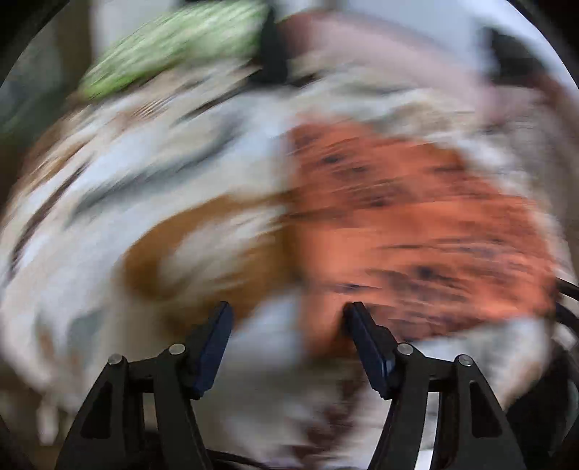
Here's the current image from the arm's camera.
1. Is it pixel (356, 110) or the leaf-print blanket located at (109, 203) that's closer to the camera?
leaf-print blanket located at (109, 203)
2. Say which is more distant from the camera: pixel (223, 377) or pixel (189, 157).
pixel (189, 157)
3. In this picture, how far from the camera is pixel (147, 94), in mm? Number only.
318
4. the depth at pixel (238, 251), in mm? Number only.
161
